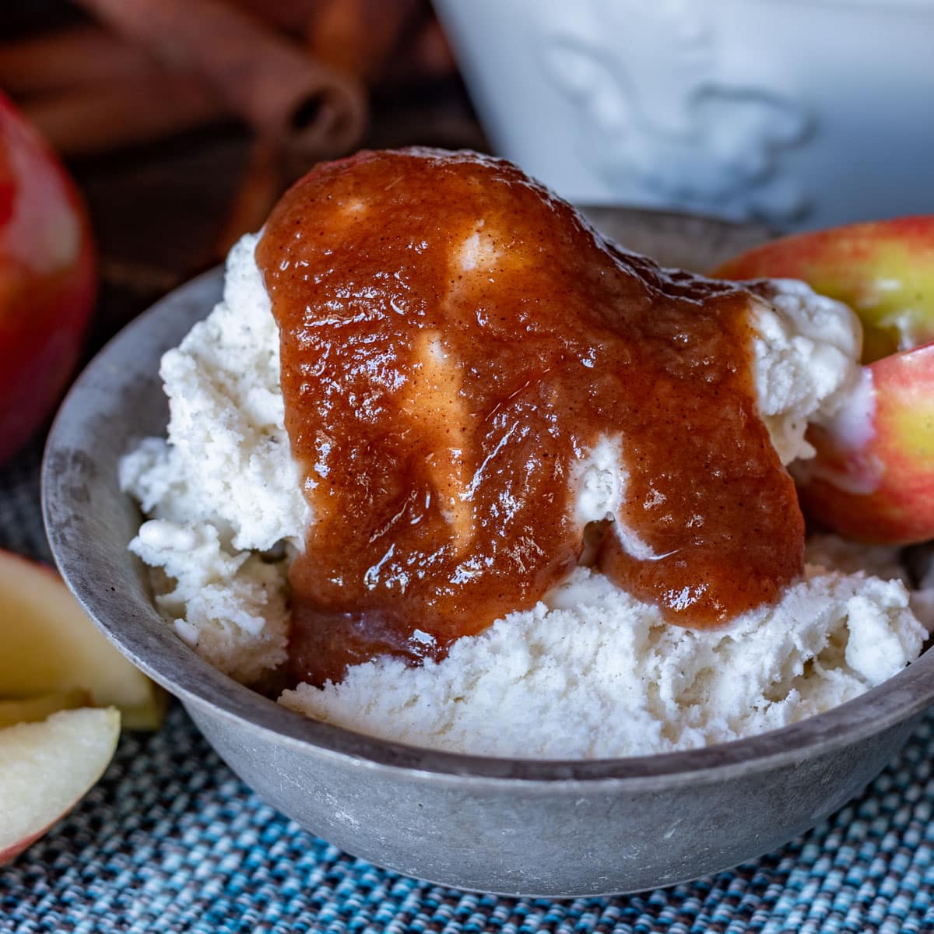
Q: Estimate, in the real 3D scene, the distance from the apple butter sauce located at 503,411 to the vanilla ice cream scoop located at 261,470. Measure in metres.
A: 0.028 metres
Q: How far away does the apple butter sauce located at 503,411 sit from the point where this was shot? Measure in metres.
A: 0.210 metres
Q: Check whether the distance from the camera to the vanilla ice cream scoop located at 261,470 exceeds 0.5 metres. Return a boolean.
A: False
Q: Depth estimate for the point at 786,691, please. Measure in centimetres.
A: 21.2 centimetres
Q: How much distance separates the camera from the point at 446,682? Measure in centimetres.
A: 20.8 centimetres
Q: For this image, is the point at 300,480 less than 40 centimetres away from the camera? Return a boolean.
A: True
